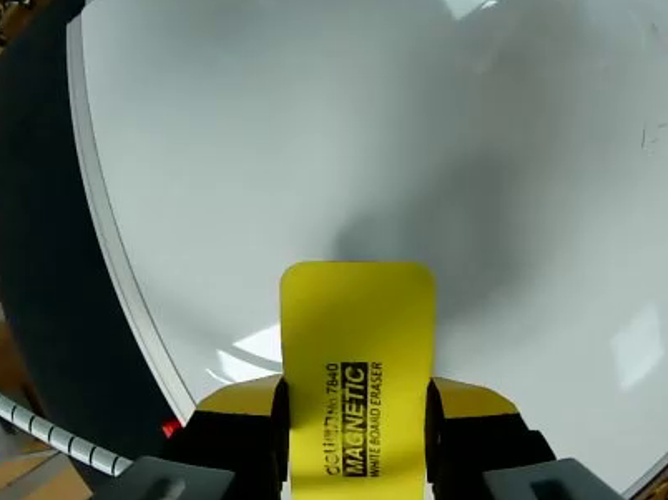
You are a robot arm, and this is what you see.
1. How far does the camera sit from the whiteboard at (318, 92), in meters? Just the number.
0.173
2. How far does the camera sit from the spot at (276, 10), in meters? Just the number.
0.175
3. How far does the camera sit from the eraser at (353, 356), in meters? Just the number.
0.097
4. How far does the camera sit from the spot at (173, 374), in meters? Just the number.
0.176
5. How far does the camera sit from the spot at (294, 309), in meters? Just the number.
0.102
6. How far does the camera sit from the spot at (93, 206), in meters? Just the number.
0.182
7. What's the depth to the spot at (623, 259), in meters? Just the number.
0.159
